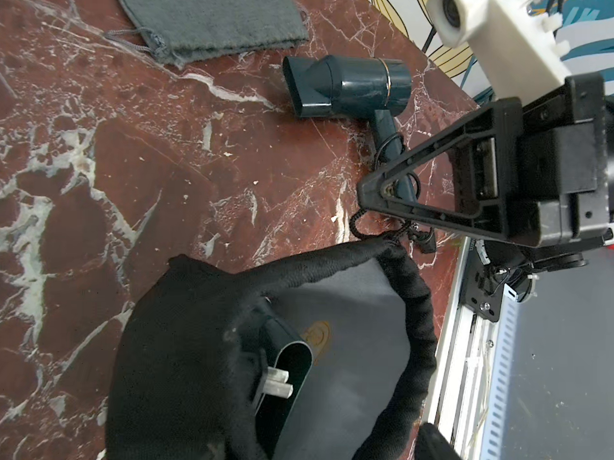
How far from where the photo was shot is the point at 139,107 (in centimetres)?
34.2

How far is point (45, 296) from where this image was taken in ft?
0.883

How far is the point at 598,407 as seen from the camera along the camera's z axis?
1.606 feet

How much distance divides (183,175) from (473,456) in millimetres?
459

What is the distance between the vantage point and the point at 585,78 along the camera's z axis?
0.431ft

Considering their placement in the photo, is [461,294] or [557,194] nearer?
[557,194]

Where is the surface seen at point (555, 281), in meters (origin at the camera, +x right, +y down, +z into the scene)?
(0.428, 0.083, 0.534)

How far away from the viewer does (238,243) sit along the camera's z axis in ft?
1.129

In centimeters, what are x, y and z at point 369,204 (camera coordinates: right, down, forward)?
(3.6, -1.3, 18.4)

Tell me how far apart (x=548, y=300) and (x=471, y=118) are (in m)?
0.498

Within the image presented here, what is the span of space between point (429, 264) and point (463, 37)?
1.009 feet

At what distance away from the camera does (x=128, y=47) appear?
0.356 meters

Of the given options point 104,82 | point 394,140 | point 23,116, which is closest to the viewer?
point 23,116

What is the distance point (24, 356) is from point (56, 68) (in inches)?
9.37

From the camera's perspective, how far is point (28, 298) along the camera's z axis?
265 millimetres

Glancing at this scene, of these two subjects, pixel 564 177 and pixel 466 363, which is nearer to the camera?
pixel 564 177

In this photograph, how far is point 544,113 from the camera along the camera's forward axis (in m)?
0.153

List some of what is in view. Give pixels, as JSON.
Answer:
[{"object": "dark teal plastic hair dryer", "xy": [290, 367]}]
